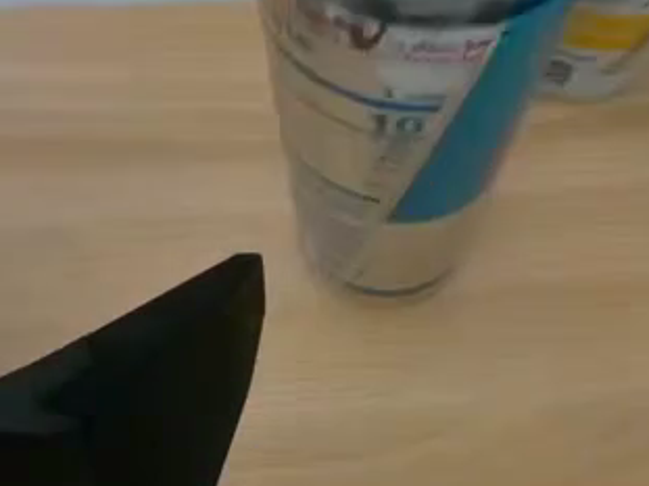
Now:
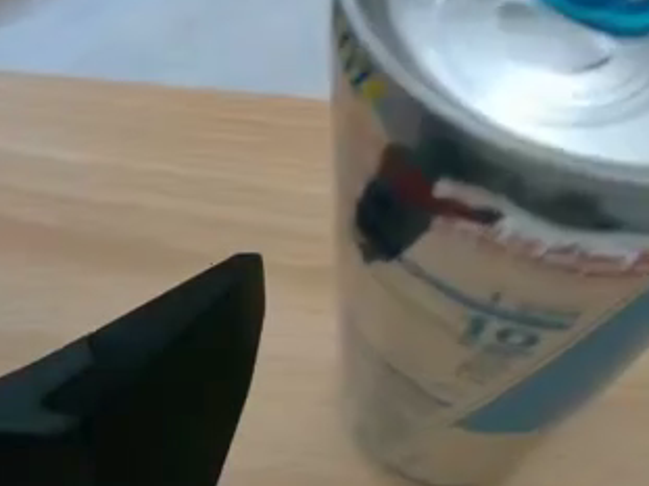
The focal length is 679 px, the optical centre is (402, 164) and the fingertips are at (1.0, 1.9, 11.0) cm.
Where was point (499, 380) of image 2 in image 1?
[409, 165]
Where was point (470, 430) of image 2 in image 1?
[403, 222]
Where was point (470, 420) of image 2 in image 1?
[399, 210]
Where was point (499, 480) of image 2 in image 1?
[448, 277]
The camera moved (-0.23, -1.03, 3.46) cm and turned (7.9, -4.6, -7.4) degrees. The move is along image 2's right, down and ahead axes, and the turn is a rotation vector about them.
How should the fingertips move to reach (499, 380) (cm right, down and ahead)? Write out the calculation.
In image 1: (409, 165)
Lens distortion: small
Without the rotation = (409, 165) rotated by (-7.9, 4.6, 7.4) degrees = (458, 264)
Parallax in y = 264 - 380 = -116 px
Pixels from centre = 264 - 164 = 100 px
Depth = (focal length * move down - pixels from centre * move ahead) / parallax = (679 * (-1.03) - 100 * 3.46) / (-116) = (-699.37 - 346) / (-116) = -1045.37 / (-116) = 9.0 cm
Right of the camera = (x - centre x) * depth / focal length = (499 - 402) * 9.0 / 679 = 1.3 cm
Down from the camera = (y - centre y) * depth / focal length = (380 - 164) * 9.0 / 679 = 2.9 cm
From the fingertips = (right, down, depth) - fingertips = (1.3, 2.9, 9.0) - (1.0, 1.9, 11.0) = (0.3, 1.0, -2.0) cm
Would the fingertips close on that exact spot? yes
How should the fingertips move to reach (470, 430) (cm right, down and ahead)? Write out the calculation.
In image 1: (403, 222)
Lens distortion: small
Without the rotation = (403, 222) rotated by (-7.9, 4.6, 7.4) degrees = (444, 321)
Parallax in y = 321 - 430 = -109 px
Pixels from centre = 321 - 164 = 157 px
Depth = (focal length * move down - pixels from centre * move ahead) / parallax = (679 * (-1.03) - 157 * 3.46) / (-109) = (-699.37 - 543.22) / (-109) = -1242.59 / (-109) = 11.4 cm
Right of the camera = (x - centre x) * depth / focal length = (470 - 402) * 11.4 / 679 = 1.1 cm
Down from the camera = (y - centre y) * depth / focal length = (430 - 164) * 11.4 / 679 = 4.5 cm
From the fingertips = (right, down, depth) - fingertips = (1.1, 4.5, 11.4) - (1.0, 1.9, 11.0) = (0.1, 2.6, 0.4) cm
Would the fingertips close on that exact spot? no
